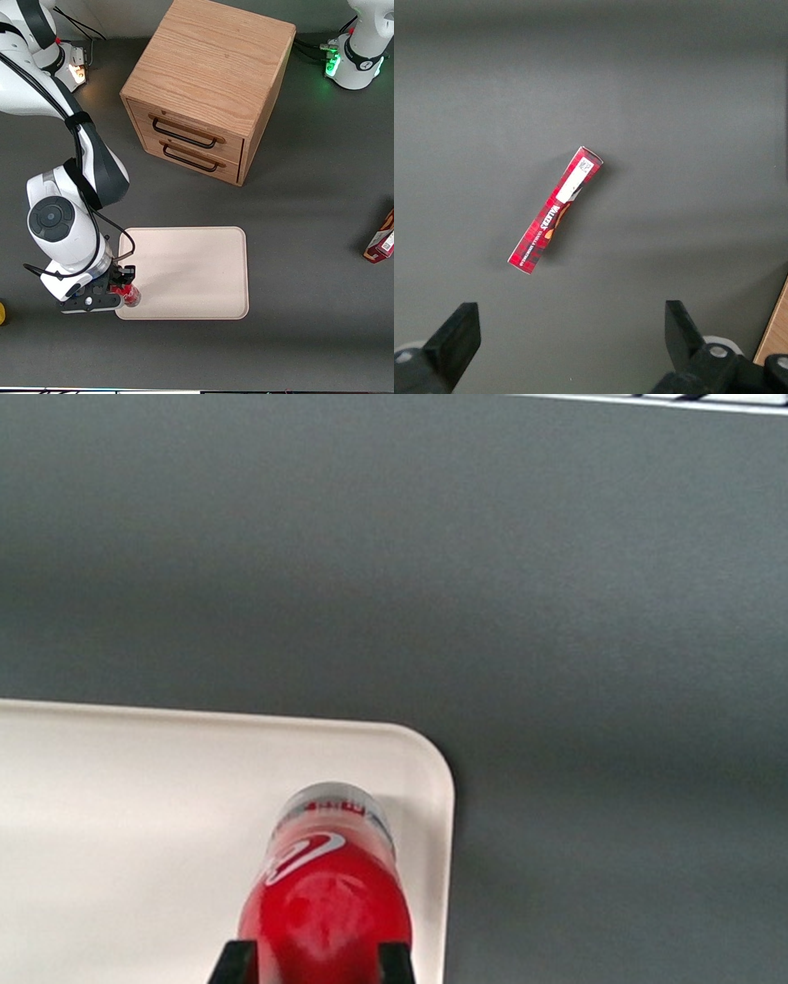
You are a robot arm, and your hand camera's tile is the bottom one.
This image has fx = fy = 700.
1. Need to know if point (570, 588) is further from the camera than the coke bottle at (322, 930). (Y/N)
Y.
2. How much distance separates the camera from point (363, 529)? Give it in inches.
Looks like 14.3 inches.
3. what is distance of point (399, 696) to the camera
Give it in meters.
I'd estimate 0.354 meters.
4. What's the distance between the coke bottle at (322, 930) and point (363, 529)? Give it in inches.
I get 9.6 inches.
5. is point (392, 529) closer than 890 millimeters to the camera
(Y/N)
Y.
